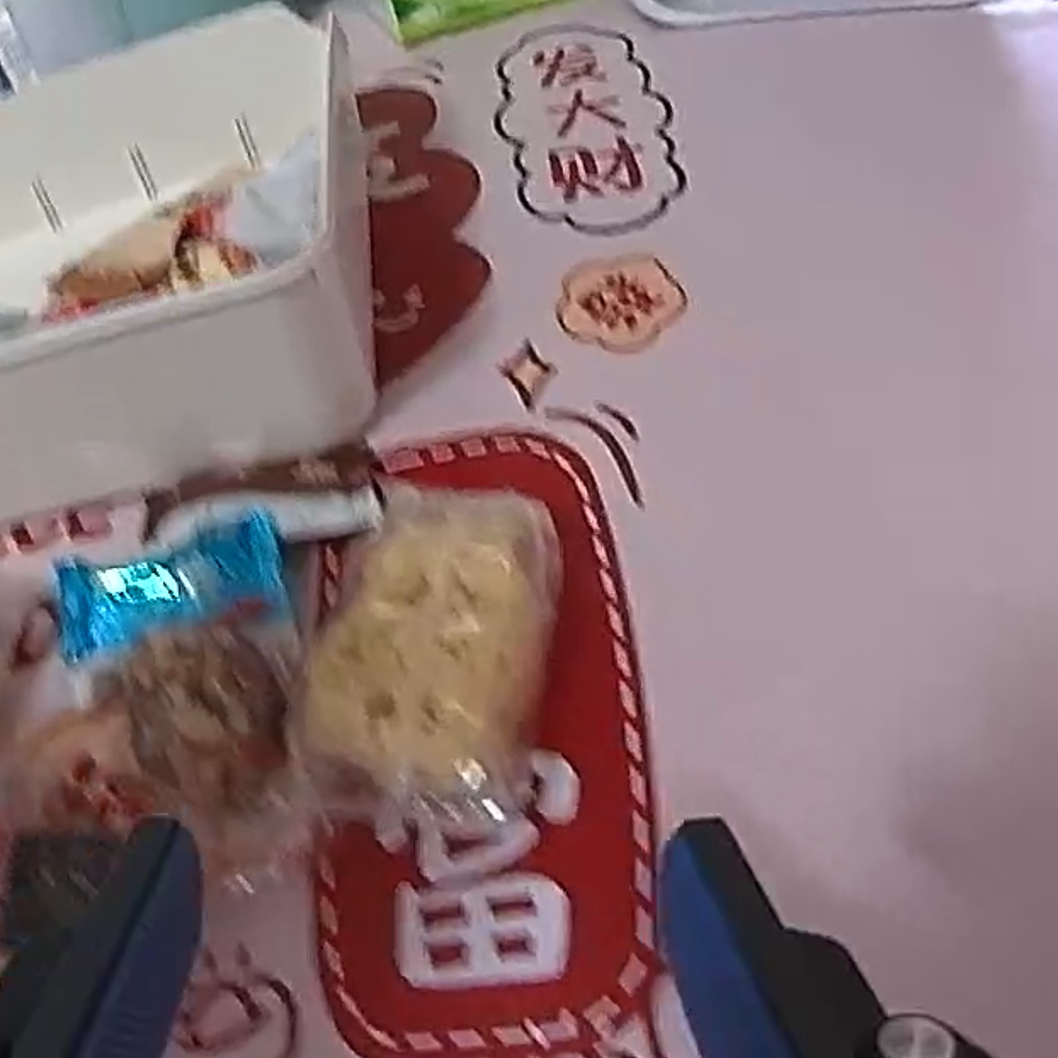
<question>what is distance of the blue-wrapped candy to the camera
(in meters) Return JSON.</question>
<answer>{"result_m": 0.31}</answer>
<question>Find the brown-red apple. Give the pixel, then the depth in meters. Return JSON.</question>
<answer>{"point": null, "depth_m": null}</answer>
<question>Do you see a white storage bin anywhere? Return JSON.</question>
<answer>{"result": true}</answer>
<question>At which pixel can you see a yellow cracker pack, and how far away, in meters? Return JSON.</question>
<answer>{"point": [427, 642], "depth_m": 0.27}</answer>
